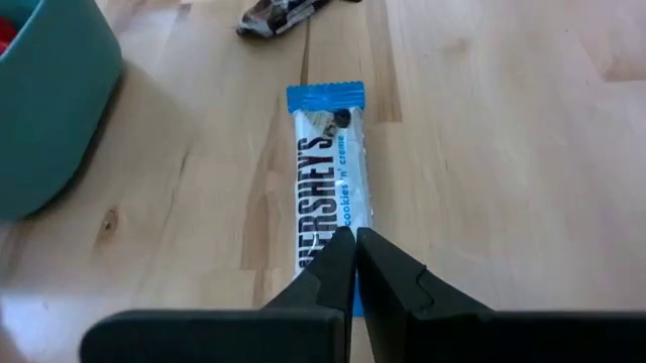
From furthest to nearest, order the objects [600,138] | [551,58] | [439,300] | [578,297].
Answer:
1. [551,58]
2. [600,138]
3. [578,297]
4. [439,300]

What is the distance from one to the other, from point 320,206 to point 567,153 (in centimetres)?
9.6

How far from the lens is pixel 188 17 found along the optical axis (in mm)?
194

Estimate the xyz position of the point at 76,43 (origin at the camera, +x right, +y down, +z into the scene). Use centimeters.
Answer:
(-10.9, -6.1, 14.1)

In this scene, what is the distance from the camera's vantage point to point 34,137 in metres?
0.124

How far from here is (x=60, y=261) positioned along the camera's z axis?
12.8 centimetres

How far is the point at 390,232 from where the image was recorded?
0.117 m

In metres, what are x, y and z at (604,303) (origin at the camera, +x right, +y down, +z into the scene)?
(0.084, 0.036, 0.098)

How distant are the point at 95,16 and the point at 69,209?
92mm

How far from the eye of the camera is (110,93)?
16.5 centimetres

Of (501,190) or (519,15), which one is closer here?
(501,190)

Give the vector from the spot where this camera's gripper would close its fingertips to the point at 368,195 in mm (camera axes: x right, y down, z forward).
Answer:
(5, -15, 9)

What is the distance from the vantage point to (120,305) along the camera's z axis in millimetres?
116

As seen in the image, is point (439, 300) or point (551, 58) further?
point (551, 58)

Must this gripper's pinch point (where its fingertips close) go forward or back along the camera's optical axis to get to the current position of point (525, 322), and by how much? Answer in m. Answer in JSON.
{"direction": "back", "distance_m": 0.075}

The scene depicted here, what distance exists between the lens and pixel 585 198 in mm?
114

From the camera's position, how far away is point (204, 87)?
0.164 m

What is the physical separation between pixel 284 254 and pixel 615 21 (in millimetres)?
183

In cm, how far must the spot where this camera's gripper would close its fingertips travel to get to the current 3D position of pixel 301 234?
1.9

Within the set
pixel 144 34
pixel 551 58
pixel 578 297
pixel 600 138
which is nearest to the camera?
pixel 578 297

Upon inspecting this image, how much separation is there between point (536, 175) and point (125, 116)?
0.606 ft

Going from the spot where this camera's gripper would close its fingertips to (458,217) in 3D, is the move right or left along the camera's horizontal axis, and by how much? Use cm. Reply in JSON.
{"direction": "right", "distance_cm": 3.7}

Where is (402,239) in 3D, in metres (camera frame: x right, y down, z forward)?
(0.027, 0.019, 0.115)

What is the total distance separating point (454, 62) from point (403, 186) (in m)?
0.070

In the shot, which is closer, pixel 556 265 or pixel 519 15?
pixel 556 265

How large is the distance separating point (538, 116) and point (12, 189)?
0.210 metres

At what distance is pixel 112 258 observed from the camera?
0.125 m
